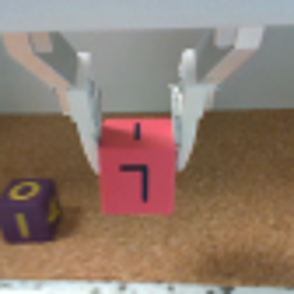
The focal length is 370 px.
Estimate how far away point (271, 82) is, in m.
0.46
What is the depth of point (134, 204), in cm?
18.0
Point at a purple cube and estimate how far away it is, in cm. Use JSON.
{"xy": [29, 208], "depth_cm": 24.8}
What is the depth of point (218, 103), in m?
0.47
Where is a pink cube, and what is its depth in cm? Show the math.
Pixel: (141, 180)
Edge pixels: (103, 166), (173, 166)
Apparent size = 173 − 103 = 70 px
True size ≈ 3.2 cm
Distance = focal length × true size / apparent size = 370 × 3.2 / 70 = 16.9 cm
